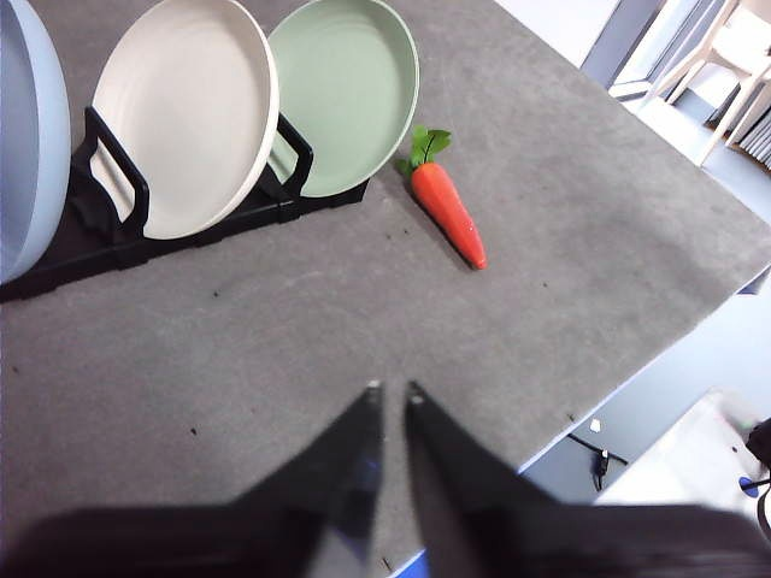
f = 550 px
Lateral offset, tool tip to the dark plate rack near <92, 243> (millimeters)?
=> It's 236 mm left.
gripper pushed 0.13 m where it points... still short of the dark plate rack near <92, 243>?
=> yes
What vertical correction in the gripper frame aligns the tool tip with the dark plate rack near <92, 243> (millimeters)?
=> It's 45 mm down.
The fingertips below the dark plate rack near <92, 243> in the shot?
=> Yes.
